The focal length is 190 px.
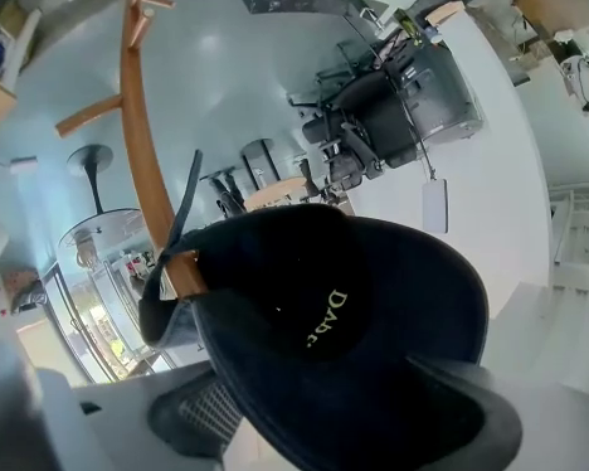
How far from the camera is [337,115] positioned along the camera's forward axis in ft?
5.856

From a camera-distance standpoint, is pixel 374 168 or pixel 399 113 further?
pixel 374 168

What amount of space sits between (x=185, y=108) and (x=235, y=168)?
172.0 cm

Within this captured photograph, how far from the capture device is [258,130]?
96.11 inches

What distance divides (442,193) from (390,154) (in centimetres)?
93.9

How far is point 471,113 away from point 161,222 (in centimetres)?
207.1

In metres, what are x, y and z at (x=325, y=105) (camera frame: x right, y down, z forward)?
(0.323, -1.562, 2.075)

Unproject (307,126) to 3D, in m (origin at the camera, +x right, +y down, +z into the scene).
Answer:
(0.115, -1.149, 1.911)

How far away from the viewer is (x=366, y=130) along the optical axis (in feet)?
6.072

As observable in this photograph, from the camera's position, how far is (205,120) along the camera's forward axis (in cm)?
186.1

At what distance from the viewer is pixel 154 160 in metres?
0.211

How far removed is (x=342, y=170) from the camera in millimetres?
2386

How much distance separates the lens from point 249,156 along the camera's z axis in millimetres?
3078

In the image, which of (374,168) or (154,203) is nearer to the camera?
(154,203)

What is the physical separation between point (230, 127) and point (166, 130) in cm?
74.2

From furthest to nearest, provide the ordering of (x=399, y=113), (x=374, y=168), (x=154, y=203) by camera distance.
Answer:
(x=374, y=168) → (x=399, y=113) → (x=154, y=203)

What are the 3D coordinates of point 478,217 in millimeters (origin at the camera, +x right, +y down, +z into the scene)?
(2086, -292, 1614)

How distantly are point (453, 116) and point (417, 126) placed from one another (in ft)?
1.226

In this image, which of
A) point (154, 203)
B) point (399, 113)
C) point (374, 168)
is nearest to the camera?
point (154, 203)

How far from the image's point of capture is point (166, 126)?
164.3cm

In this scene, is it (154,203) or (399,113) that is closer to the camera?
(154,203)

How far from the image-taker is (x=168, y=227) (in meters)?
0.203

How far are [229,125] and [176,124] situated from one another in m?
0.613
